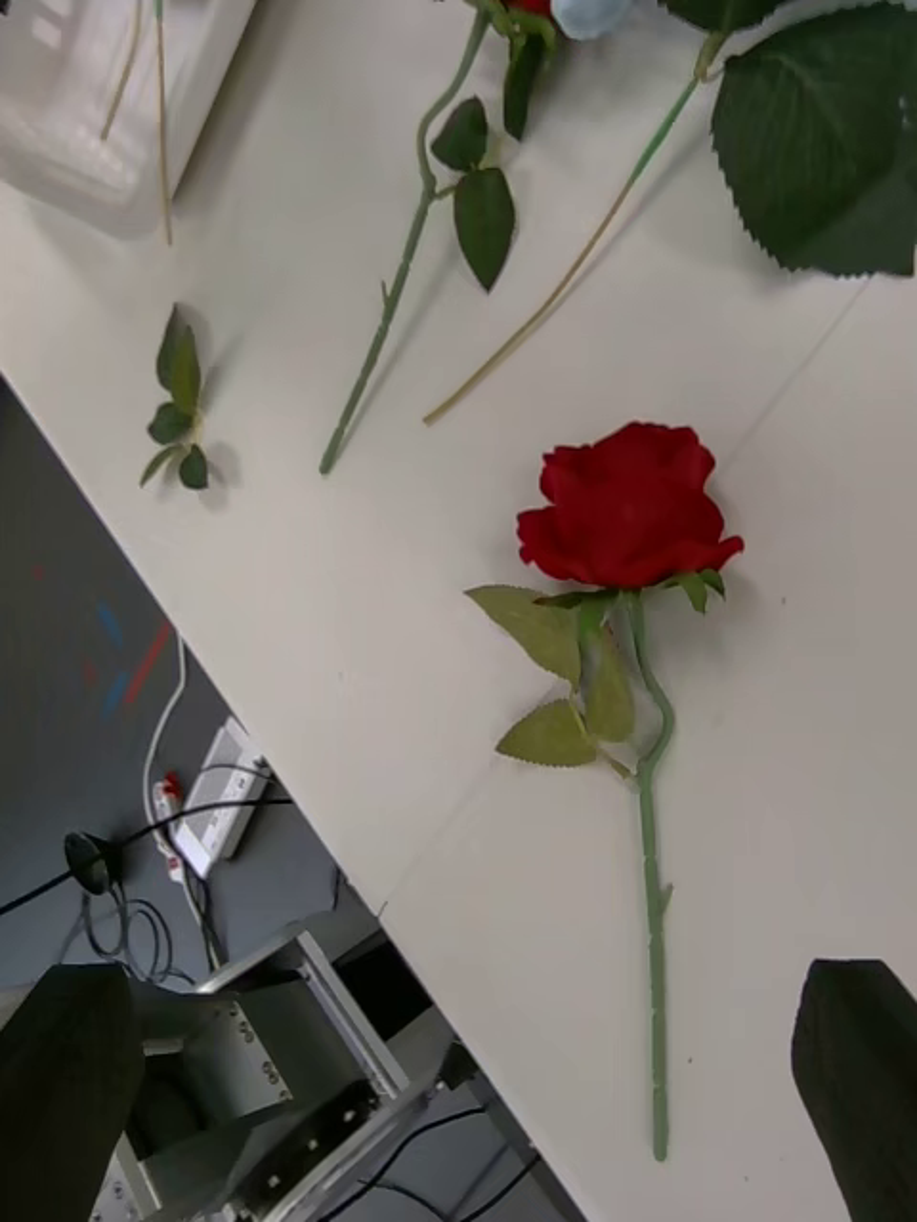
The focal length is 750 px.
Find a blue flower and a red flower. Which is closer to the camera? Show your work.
Blue flower: pixel (574, 20), depth ≈ 32.0 cm
Red flower: pixel (635, 506), depth ≈ 27.6 cm
Compare the depths: 27.6 < 32.0
Answer: red flower
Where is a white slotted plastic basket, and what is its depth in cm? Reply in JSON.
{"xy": [58, 79], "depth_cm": 64.8}
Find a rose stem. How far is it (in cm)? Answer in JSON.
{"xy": [390, 298], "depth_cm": 42.7}
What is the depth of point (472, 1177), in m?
1.281
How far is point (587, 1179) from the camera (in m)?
0.344
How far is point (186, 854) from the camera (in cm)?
165.5
